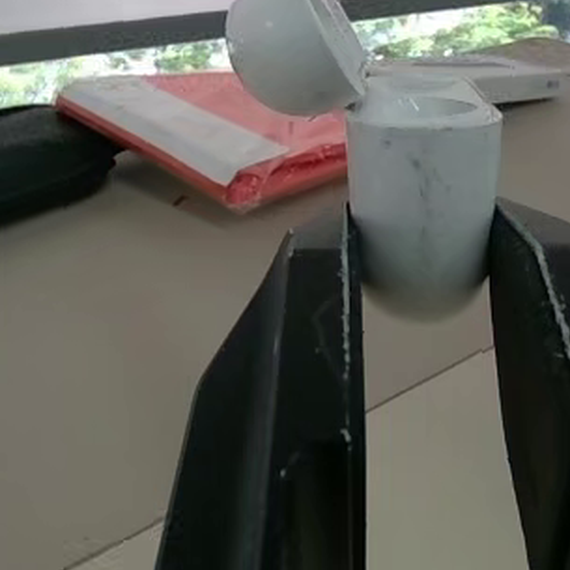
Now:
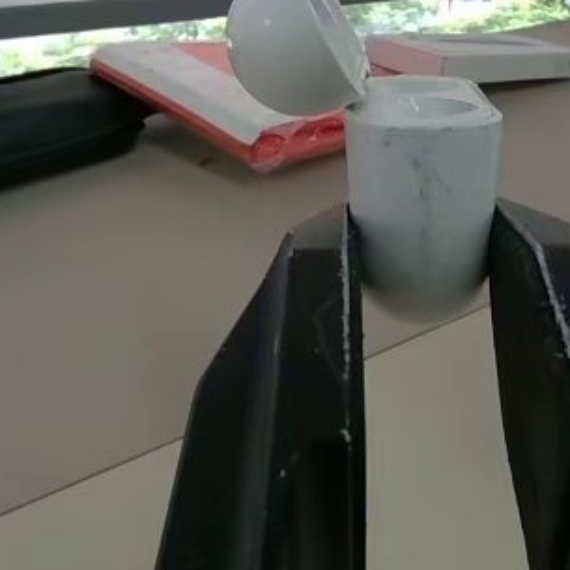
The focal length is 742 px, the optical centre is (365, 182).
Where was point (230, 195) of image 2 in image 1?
[207, 236]
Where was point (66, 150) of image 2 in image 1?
[34, 194]
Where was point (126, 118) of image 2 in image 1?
[94, 158]
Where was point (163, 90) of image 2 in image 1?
[133, 128]
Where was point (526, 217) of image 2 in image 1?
on the gripper
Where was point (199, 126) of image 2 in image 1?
[172, 164]
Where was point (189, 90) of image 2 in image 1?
[162, 127]
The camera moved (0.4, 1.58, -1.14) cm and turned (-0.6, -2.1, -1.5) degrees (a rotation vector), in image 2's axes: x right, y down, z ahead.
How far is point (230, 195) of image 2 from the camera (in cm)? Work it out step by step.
Match in image 1: (207, 236)
Lens distortion: small
Without the rotation = (207, 236) rotated by (0.6, 2.1, 1.5) degrees = (234, 224)
Shift in y = 224 − 195 = 29 px
Pixels from centre = 224 − 182 = 42 px
Depth = (focal length × move down − pixels from centre × move ahead) ÷ shift = (742 × 1.58 − 42 × (-1.14)) ÷ 29 = (1172.36 − (-47.88)) ÷ 29 = 1220.24 ÷ 29 = 42.1 cm
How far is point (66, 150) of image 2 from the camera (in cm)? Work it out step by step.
Match in image 1: (34, 194)
Lens distortion: small
Without the rotation = (34, 194) rotated by (0.6, 2.1, 1.5) degrees = (66, 178)
Shift in y = 178 − 150 = 28 px
Pixels from centre = 178 − 182 = -4 px
Depth = (focal length × move down − pixels from centre × move ahead) ÷ shift = (742 × 1.58 − (-4) × (-1.14)) ÷ 28 = (1172.36 − 4.56) ÷ 28 = 1167.8 ÷ 28 = 41.7 cm
